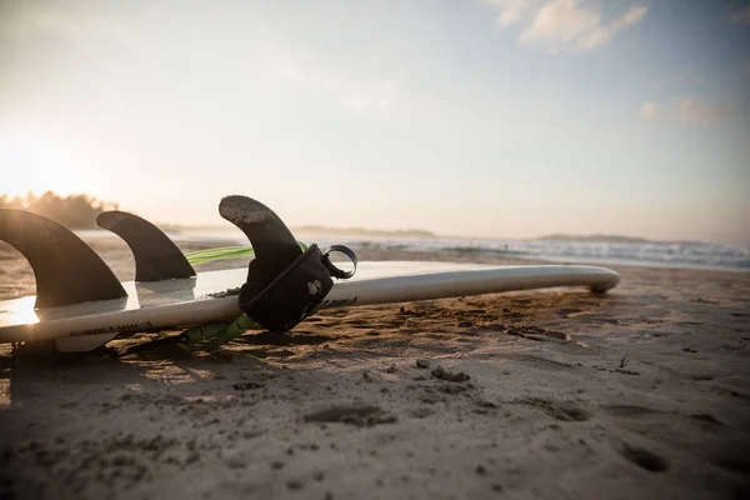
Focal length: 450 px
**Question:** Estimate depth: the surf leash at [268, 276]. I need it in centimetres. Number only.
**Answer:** 52.7

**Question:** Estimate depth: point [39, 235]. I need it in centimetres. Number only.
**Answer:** 56.7

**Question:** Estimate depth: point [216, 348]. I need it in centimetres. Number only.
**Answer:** 58.5

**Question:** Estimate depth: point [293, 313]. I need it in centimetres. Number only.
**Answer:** 52.3

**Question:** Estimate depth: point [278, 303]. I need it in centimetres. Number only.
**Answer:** 51.5

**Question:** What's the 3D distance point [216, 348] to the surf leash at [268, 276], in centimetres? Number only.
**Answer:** 13.8

